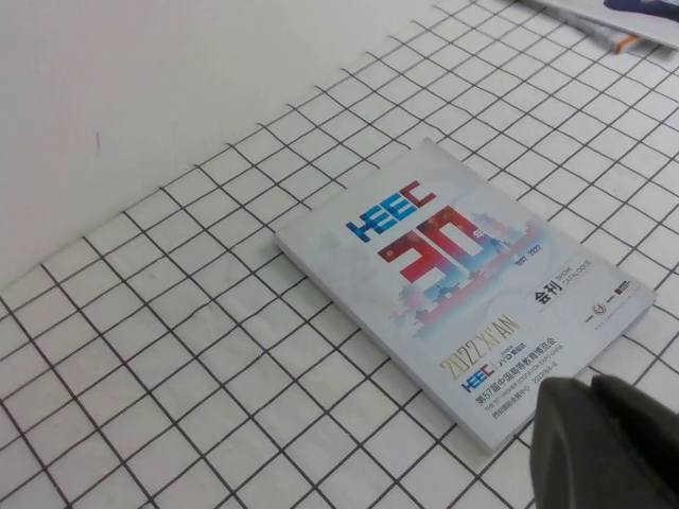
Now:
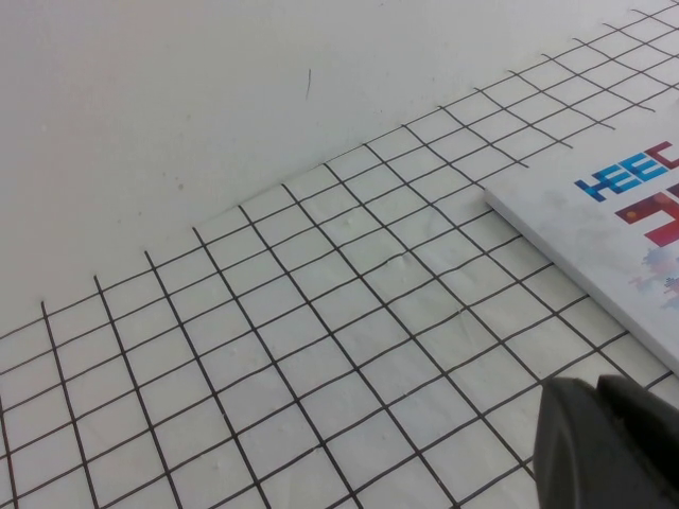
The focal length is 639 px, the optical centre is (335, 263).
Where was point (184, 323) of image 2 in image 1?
[2, 400]
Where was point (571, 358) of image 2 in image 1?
[349, 388]
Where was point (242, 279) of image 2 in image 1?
[56, 346]
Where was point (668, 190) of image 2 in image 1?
[417, 228]
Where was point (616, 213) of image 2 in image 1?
[378, 253]
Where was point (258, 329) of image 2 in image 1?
[79, 397]
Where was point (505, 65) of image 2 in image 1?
[286, 98]
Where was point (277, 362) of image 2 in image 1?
[101, 428]
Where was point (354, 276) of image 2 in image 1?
[166, 330]
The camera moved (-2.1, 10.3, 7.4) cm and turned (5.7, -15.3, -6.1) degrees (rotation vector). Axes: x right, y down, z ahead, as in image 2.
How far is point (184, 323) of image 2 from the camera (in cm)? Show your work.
Match in image 1: (2, 400)
Lens distortion: small
Without the rotation = (2, 400) rotated by (-5.7, 15.3, 6.1) degrees = (177, 426)
Disparity in y = 426 - 323 = 103 px
Pixels from centre = 426 - 263 = 163 px
Depth = (focal length × move down - pixels from centre × move ahead) / disparity = (639 × 10.3 - 163 × 7.4) / 103 = (6581.7 - 1206.2) / 103 = 5375.5 / 103 = 52.2 cm
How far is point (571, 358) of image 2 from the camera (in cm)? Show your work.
Match in image 1: (349, 388)
Lens distortion: small
Without the rotation = (349, 388) rotated by (-5.7, 15.3, 6.1) degrees = (509, 473)
Disparity in y = 473 - 358 = 115 px
Pixels from centre = 473 - 263 = 210 px
Depth = (focal length × move down - pixels from centre × move ahead) / disparity = (639 × 10.3 - 210 × 7.4) / 115 = (6581.7 - 1554) / 115 = 5027.7 / 115 = 43.7 cm
